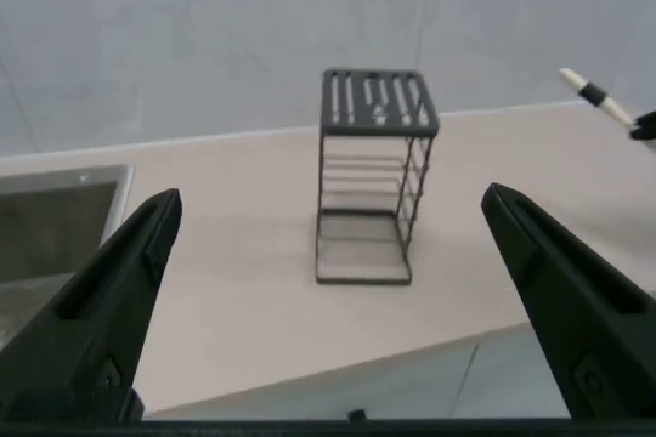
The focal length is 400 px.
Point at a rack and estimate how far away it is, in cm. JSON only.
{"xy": [368, 170], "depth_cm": 71.0}
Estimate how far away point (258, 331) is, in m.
0.401
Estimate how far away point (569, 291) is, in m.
0.088
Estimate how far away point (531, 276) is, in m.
0.104
